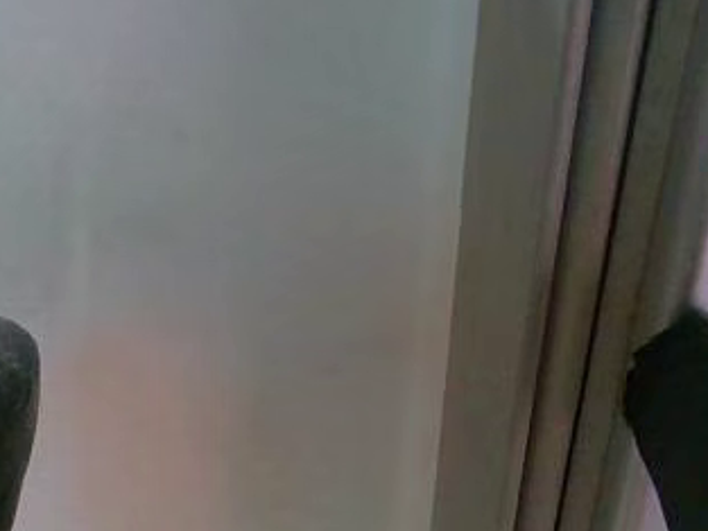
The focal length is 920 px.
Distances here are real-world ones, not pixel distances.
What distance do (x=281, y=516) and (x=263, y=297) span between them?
0.104 ft

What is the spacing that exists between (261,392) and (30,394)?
3.1 cm

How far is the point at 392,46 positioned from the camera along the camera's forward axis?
101 mm

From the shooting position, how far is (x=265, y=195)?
0.344 ft

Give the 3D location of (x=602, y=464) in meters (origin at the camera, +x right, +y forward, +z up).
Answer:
(0.029, 0.108, -0.023)

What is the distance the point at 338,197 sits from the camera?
0.343 ft

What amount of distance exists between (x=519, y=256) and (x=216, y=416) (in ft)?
0.141

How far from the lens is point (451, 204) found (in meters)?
0.103

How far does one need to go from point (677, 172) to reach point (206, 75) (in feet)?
0.168

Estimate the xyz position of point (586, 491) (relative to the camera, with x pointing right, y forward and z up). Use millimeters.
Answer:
(27, 110, -27)

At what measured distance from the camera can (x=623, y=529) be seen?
111 mm

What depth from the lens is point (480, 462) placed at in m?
0.109

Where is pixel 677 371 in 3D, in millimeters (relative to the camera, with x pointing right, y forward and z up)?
(32, 94, -11)

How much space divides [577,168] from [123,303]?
5.5 cm

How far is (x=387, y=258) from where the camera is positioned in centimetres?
10.6

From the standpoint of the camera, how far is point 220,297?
0.356 ft

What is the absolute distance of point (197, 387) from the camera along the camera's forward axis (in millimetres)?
112

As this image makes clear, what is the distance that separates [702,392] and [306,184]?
0.047 metres
